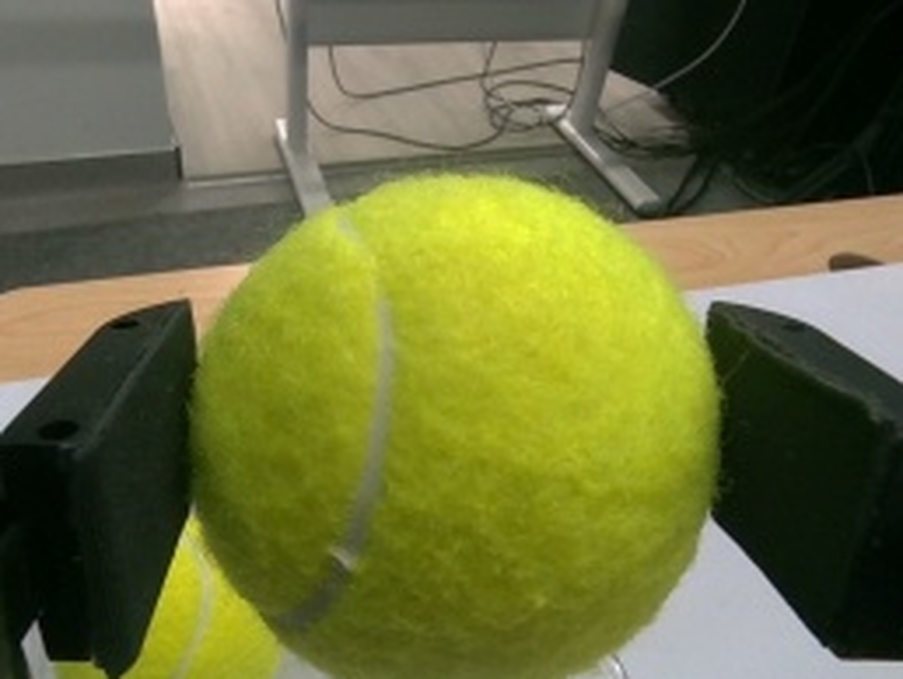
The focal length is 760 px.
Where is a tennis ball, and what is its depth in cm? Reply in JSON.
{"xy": [453, 435], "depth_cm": 8.1}
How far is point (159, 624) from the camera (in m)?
0.20
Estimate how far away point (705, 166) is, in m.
2.00
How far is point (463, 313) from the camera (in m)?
0.08
